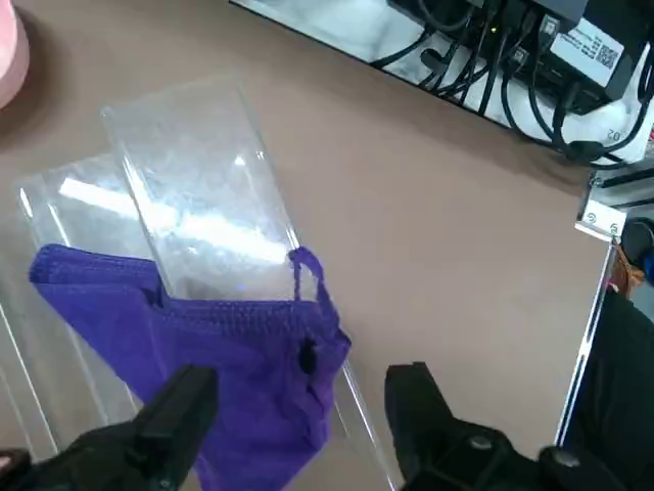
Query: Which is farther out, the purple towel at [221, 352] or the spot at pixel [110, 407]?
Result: The spot at pixel [110, 407].
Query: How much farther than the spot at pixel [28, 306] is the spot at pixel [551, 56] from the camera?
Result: About 57mm.
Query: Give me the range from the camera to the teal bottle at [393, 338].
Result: Teal bottle not found.
